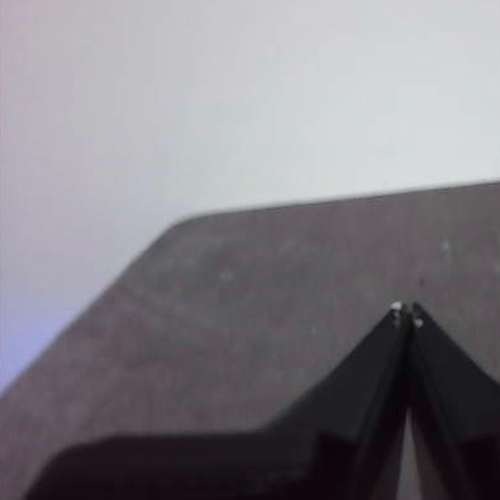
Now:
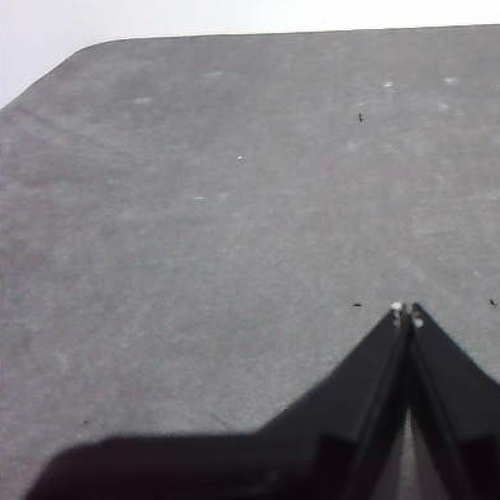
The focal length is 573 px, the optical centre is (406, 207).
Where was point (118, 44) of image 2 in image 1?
[204, 219]
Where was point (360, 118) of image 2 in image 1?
[421, 284]
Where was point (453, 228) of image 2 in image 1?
out of view
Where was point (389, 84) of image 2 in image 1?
[447, 245]
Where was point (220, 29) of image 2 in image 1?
[293, 199]
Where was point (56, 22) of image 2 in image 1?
[152, 202]
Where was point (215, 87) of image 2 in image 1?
[290, 258]
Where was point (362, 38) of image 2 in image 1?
[420, 199]
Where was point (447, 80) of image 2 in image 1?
out of view
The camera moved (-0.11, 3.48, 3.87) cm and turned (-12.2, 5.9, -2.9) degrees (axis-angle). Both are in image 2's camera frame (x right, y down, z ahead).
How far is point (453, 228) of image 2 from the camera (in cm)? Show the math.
Same point in image 1: out of view, so can't triangulate
Depth: about 37.0 cm
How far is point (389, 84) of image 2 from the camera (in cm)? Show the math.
Same point in image 1: (447, 245)
Lens distortion: small
Corrected for the turn = (447, 245) rotated by (12.2, -5.9, 2.9) degrees = (389, 123)
Parallax in y = 123 - 84 = 39 px
Pixels from centre = 123 - 207 = -84 px
Depth = (focal length * move down - pixels from centre * move ahead) / parallax = (573 * 3.48 - (-84) * 3.87) / 39 = (1994.04 - (-325.08)) / 39 = 2319.12 / 39 = 59.5 cm
